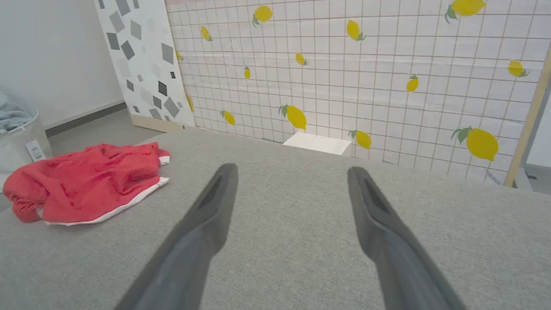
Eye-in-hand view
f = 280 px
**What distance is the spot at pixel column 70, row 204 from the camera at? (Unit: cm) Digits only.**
34.2

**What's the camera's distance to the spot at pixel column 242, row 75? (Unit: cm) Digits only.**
109.8

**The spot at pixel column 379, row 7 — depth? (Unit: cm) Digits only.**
74.1

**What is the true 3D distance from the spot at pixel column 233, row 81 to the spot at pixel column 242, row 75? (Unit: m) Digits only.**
0.055

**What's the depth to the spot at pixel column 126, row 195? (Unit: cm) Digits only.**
38.3

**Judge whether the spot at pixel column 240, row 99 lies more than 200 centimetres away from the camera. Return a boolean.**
false

